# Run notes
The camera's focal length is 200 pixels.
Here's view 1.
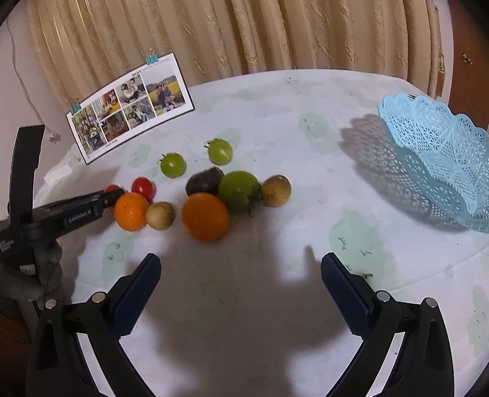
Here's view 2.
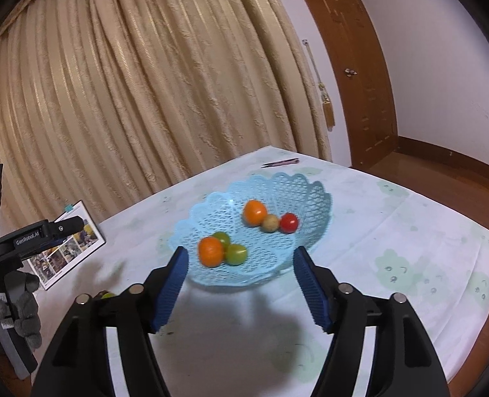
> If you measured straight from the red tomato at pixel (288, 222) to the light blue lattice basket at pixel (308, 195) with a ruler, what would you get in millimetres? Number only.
49
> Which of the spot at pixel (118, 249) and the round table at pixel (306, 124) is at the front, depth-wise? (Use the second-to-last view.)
spot at pixel (118, 249)
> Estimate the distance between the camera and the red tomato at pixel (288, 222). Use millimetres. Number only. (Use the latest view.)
255
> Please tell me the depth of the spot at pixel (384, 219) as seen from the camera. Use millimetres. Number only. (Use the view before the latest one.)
140
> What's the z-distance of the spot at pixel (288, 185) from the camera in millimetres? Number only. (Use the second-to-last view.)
161
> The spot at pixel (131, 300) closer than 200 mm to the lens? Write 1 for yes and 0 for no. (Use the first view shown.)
1
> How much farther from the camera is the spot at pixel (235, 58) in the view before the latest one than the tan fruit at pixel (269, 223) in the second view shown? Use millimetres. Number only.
396
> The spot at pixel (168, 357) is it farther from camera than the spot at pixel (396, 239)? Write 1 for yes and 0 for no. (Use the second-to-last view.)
0
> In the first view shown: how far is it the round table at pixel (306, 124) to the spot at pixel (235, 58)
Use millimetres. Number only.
635
